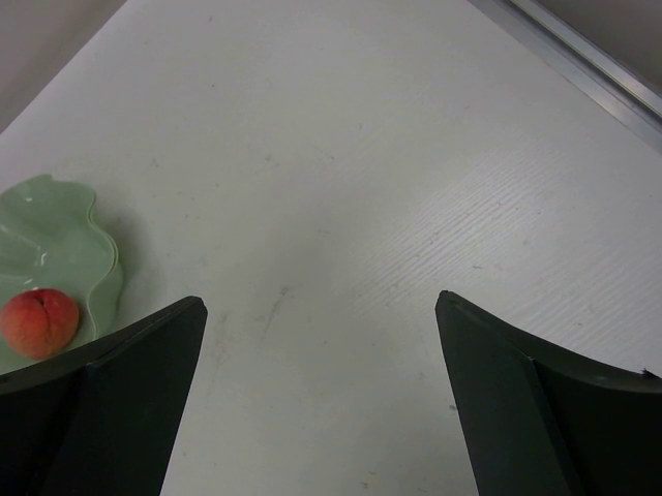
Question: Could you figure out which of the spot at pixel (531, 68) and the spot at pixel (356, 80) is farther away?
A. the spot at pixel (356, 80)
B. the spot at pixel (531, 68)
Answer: A

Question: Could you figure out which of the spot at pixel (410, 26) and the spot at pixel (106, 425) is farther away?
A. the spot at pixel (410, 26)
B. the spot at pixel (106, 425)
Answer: A

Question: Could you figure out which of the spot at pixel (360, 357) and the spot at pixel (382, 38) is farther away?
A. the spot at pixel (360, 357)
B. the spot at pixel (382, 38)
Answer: B

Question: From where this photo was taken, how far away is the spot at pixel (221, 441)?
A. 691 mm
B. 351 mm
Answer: B

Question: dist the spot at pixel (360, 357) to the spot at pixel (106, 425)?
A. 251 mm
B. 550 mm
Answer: A

